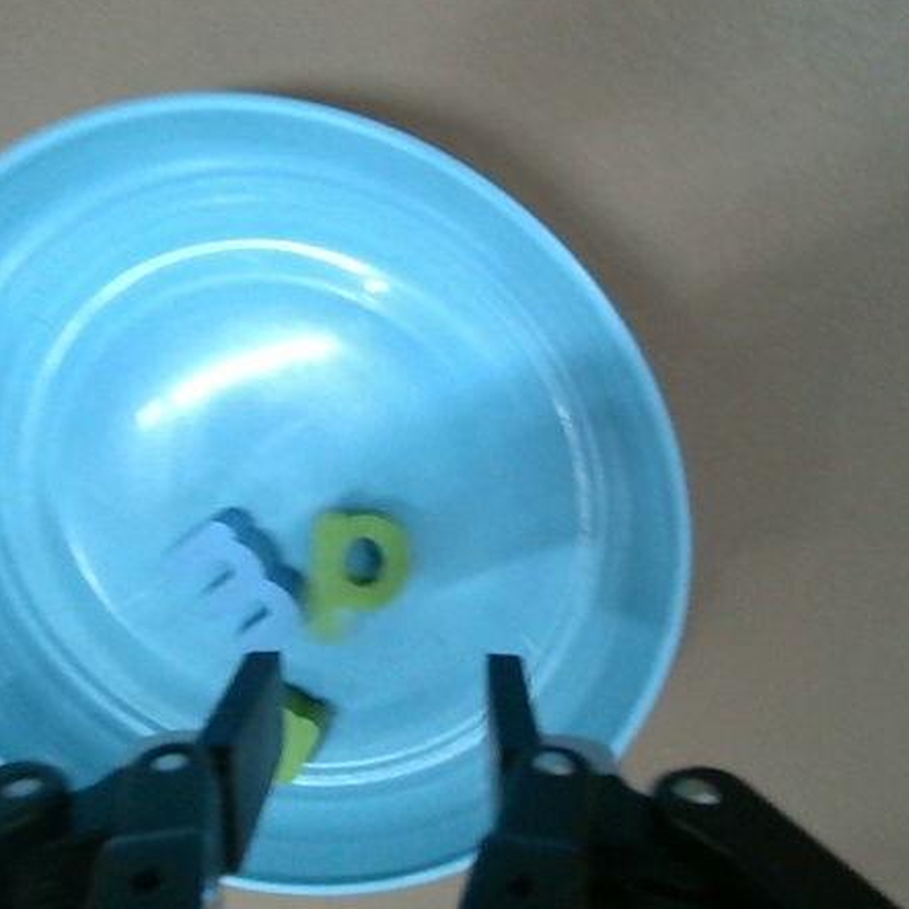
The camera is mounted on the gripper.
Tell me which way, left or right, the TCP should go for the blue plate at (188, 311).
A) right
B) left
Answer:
B)
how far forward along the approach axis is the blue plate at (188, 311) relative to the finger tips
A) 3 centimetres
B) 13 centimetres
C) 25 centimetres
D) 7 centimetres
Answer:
A)
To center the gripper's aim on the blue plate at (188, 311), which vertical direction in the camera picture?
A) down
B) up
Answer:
B)
